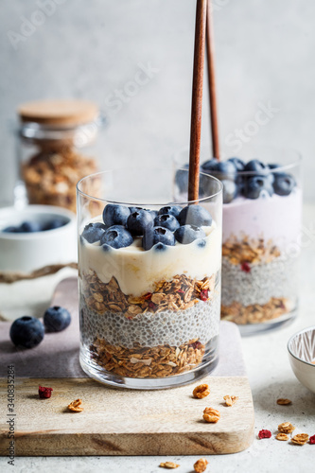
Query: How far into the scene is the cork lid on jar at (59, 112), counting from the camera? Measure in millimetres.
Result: Around 850mm
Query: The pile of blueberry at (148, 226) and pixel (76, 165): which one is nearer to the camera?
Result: The pile of blueberry at (148, 226)
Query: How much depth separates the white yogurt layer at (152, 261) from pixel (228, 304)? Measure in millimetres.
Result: Around 111mm
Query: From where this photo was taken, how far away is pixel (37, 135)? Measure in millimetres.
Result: Around 846mm
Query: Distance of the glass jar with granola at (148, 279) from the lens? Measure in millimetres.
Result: Around 526mm
